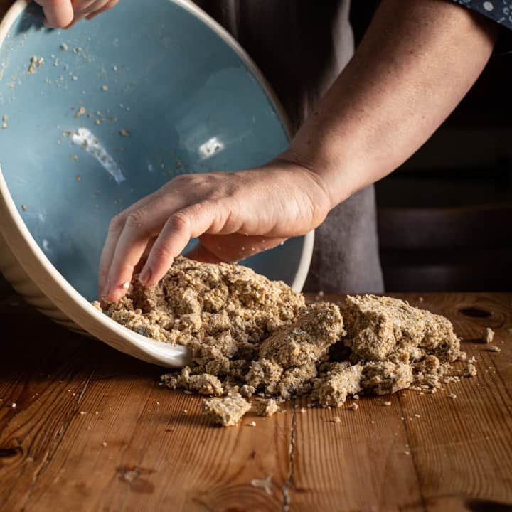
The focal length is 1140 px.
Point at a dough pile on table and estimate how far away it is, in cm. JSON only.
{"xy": [285, 340], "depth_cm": 82.4}
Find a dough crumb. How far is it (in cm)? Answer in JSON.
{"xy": [226, 409], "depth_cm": 76.1}
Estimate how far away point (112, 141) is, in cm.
101.5
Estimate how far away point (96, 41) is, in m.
0.965
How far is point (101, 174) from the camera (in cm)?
101.1
